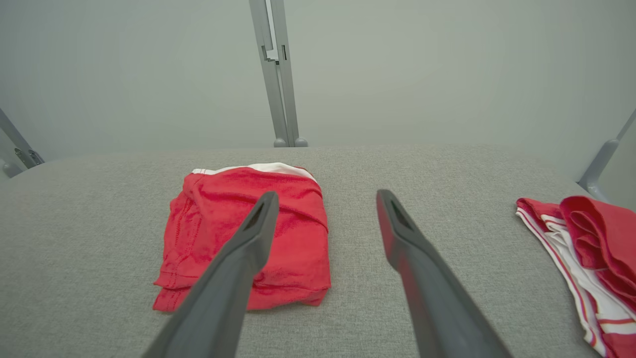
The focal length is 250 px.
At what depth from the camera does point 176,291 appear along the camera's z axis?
221 millimetres

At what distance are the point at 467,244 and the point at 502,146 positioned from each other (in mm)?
300

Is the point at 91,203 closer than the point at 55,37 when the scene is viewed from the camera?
Yes

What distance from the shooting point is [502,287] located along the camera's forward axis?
22.7cm

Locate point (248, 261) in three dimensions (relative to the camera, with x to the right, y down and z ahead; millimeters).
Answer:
(-22, 26, 78)

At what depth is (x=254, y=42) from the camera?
0.624 metres

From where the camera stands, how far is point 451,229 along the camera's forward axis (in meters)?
0.284

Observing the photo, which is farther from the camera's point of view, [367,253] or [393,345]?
[367,253]

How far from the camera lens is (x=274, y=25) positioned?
0.598m

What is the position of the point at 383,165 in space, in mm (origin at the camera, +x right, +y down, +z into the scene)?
(107, -20, 399)

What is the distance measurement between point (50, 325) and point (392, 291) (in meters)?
0.330

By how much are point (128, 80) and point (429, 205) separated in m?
0.871

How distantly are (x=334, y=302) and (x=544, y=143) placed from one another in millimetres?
864

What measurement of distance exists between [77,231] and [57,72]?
29.05 inches

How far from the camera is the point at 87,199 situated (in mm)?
364

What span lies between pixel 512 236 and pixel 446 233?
0.240ft

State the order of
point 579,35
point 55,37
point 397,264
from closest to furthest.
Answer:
point 397,264
point 579,35
point 55,37

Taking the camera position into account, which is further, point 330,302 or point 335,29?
point 335,29

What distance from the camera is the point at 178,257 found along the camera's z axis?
0.767ft

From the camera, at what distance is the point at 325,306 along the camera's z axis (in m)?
0.221

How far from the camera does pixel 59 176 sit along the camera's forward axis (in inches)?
17.35

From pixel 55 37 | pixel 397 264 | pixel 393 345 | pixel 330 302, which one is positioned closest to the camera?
pixel 397 264

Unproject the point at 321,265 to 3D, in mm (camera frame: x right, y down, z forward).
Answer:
(4, 80, 223)
